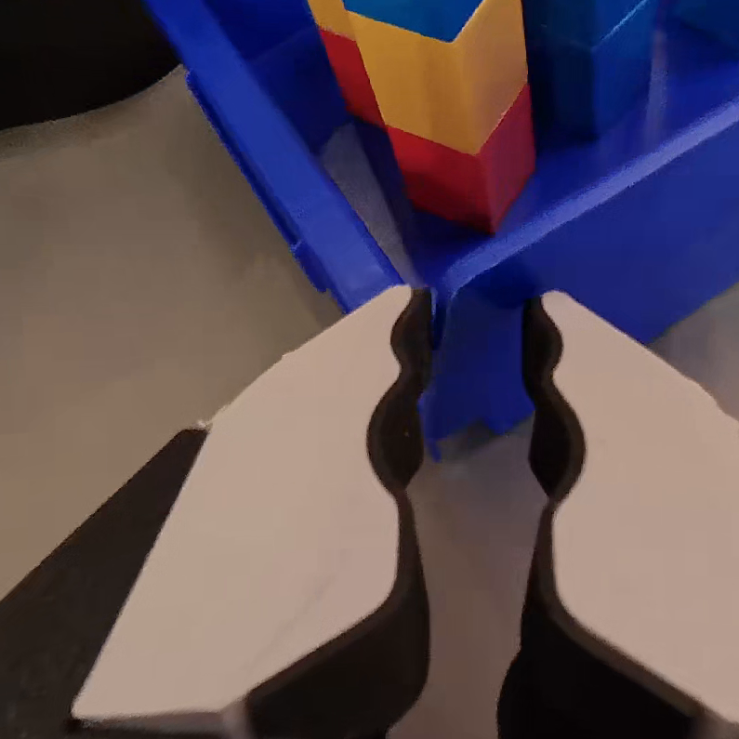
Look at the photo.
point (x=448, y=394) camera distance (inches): 6.5
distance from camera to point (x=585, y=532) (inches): 3.0
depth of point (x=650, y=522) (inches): 3.0
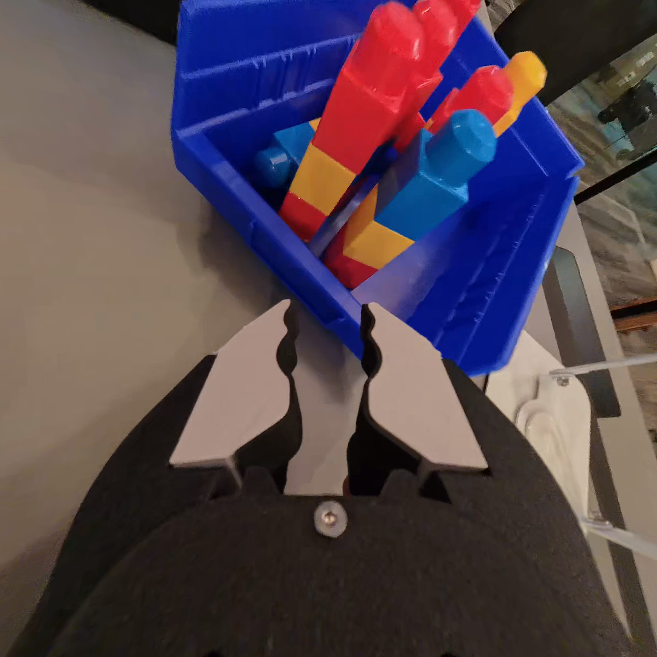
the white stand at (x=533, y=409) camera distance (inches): 11.3
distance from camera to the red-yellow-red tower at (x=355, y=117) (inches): 5.3
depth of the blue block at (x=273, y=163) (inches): 7.5
